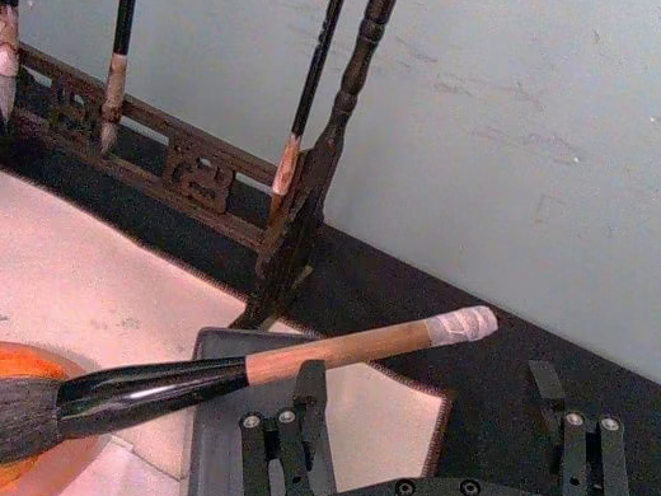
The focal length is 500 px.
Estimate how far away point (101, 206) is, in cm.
37.6
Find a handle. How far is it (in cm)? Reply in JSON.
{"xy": [467, 324], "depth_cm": 23.0}
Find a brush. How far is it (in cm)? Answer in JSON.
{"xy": [43, 411], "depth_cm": 19.0}
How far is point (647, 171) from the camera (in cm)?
39.6
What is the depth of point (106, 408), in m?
0.199
